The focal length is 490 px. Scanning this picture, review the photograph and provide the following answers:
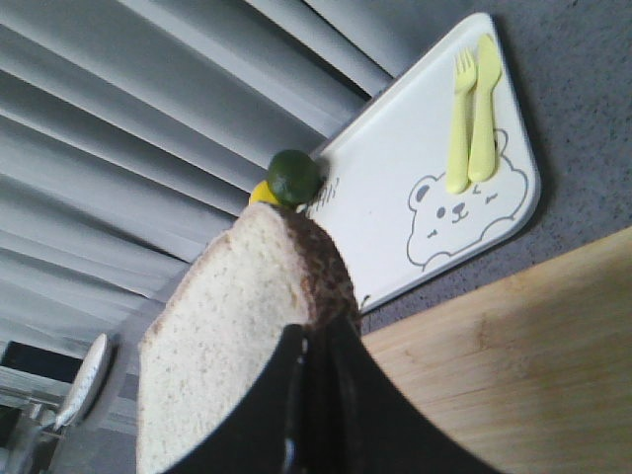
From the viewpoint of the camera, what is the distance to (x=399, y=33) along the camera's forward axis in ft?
1.822

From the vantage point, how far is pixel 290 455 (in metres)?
0.064

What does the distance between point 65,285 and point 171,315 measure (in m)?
1.014

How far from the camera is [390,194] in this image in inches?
18.51

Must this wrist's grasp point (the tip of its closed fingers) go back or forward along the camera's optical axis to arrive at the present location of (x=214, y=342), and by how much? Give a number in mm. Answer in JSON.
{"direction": "forward", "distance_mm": 50}

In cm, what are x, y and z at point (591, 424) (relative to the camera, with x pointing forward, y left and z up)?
(22.4, -12.7, -9.1)

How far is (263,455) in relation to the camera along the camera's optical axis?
64 mm

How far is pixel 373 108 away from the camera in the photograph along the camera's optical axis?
22.03 inches

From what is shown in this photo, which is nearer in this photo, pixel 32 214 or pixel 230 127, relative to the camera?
pixel 230 127

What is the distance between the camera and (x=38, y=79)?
65.4 cm

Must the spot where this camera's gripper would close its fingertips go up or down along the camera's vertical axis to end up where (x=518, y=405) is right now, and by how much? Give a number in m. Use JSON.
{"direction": "down", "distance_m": 0.062}

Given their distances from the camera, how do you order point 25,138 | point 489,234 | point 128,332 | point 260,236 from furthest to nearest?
point 128,332 > point 25,138 > point 489,234 > point 260,236

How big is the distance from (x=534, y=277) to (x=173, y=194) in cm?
67.0

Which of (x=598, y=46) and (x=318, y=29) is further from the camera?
(x=318, y=29)

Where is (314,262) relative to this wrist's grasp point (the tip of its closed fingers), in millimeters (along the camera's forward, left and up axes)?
(10, 3, 22)

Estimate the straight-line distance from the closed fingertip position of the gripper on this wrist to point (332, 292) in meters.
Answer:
0.016

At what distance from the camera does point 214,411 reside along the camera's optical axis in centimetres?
15.6

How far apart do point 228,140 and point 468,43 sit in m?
0.349

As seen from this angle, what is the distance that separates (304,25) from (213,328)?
17.83 inches

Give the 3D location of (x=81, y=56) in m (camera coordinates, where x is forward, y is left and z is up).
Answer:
(0.600, 0.283, 0.207)

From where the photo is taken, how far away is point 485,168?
1.192 feet

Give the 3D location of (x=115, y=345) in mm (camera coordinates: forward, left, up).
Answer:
(1190, 481, -290)

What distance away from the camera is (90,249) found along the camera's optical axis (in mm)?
937

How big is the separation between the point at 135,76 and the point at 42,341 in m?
1.008

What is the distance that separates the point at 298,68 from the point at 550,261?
16.37 inches

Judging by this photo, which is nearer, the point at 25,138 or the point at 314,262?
the point at 314,262

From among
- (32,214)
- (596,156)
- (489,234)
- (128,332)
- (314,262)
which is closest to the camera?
(314,262)
